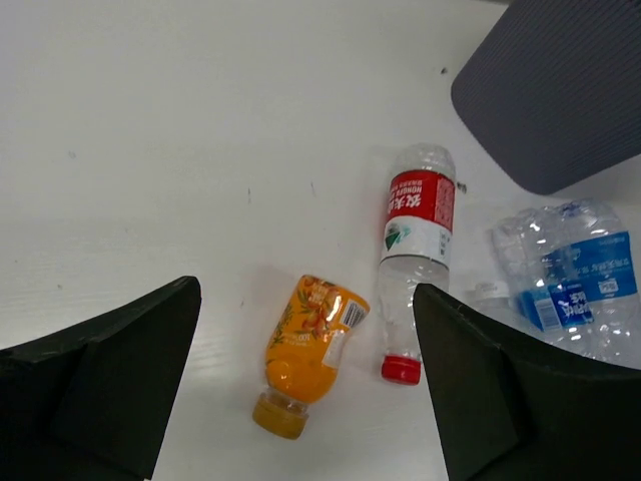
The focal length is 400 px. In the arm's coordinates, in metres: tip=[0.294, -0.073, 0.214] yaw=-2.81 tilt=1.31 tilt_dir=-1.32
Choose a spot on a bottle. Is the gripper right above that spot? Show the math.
Bottle: pixel (415, 258)
Going straight down, the gripper lands at: (241, 355)
Gap right in the picture ≈ 0.132 m
Gap up in the picture ≈ 0.079 m
Picture right, in the arm's axes = (cos(yaw), sin(yaw)) = (cos(-2.81), sin(-2.81)) = (-0.946, -0.326)
Picture up, in the arm's axes = (-sin(yaw), cos(yaw)) = (0.326, -0.946)
Move = gap right × picture right + gap up × picture up = 0.132 × (-0.946, -0.326) + 0.079 × (0.326, -0.946) = (-0.099, -0.118) m
Goal = tip + move = (0.294, -0.073) + (-0.099, -0.118) = (0.195, -0.191) m
Distance to move = √((-0.099)² + (-0.118)²) = 0.154 m
Lined up (within 0.02 m)? 0.154 ≥ 0.02, so no
